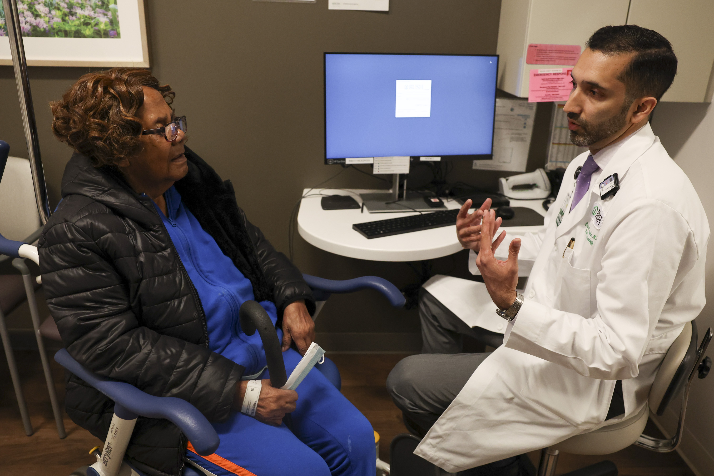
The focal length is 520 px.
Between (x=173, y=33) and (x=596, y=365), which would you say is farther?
(x=173, y=33)

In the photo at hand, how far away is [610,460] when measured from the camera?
74.0 inches

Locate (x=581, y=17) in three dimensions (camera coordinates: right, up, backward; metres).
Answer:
(0.74, 0.73, -1.73)

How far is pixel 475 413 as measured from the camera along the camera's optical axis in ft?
4.22

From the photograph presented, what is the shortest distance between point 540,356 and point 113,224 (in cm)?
103

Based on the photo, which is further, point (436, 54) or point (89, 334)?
point (436, 54)

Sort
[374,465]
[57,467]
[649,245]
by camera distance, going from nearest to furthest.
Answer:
[649,245] < [374,465] < [57,467]

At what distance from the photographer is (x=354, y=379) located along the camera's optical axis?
232 centimetres

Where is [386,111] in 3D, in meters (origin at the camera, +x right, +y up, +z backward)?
(0.11, 0.47, -1.96)

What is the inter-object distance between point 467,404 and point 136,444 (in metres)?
0.78

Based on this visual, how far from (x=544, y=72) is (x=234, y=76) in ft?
3.81

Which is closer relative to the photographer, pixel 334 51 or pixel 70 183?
pixel 70 183

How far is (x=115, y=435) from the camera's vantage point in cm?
116

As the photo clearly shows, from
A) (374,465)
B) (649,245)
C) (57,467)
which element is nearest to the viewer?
(649,245)

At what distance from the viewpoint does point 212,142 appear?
2.15 metres

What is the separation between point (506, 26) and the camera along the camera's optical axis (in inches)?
78.3

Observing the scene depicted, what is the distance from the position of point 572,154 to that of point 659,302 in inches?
48.4

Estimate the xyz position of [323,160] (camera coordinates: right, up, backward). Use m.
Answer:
(-0.14, 0.33, -2.21)

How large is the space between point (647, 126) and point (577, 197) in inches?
9.4

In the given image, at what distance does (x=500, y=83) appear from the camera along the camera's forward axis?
210 cm

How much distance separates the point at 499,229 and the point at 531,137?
630 mm

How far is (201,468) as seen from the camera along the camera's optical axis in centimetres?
118

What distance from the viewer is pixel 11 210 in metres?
2.05
